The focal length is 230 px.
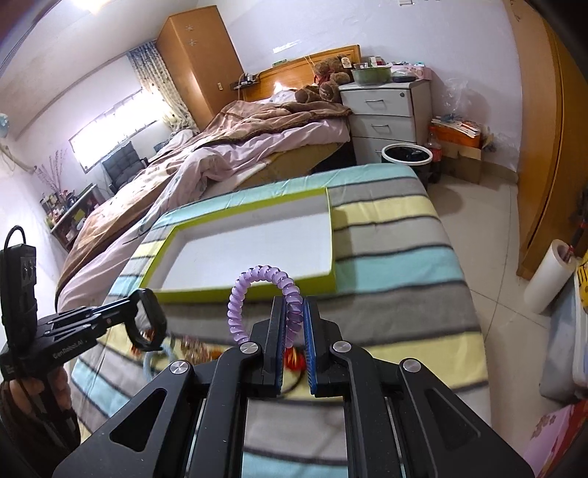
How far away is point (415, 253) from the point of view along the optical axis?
0.710ft

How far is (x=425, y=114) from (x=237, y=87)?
6.236 ft

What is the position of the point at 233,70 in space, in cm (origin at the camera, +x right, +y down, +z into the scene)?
(-63.6, -193.0, 185.1)

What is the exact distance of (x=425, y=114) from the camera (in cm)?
91.0

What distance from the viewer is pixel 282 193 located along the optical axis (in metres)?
0.391

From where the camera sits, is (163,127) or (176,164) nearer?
(176,164)

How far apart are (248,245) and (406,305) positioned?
0.219 meters

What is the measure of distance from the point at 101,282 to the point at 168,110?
2.568m

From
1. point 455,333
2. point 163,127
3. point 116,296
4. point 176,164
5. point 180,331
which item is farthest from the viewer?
point 163,127

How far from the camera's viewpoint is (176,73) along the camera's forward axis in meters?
1.805

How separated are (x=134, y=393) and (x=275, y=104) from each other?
173.8 cm

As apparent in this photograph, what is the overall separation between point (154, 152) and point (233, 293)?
3.036 meters

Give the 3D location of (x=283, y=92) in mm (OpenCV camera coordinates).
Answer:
(-71, -1265, 1543)

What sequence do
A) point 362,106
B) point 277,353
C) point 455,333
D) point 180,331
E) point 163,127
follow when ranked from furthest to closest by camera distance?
point 163,127, point 362,106, point 180,331, point 455,333, point 277,353

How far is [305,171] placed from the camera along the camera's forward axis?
3.511 ft

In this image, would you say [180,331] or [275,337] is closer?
[275,337]

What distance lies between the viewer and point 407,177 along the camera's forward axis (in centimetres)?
31.8

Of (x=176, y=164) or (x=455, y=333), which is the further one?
(x=176, y=164)

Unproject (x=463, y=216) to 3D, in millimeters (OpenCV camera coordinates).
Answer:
(815, -143, 843)

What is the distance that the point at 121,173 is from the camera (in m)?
1.978

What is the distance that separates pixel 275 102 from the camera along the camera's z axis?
4.990 ft

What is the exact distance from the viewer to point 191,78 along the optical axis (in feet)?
5.614

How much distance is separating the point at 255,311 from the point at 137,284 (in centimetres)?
26.8
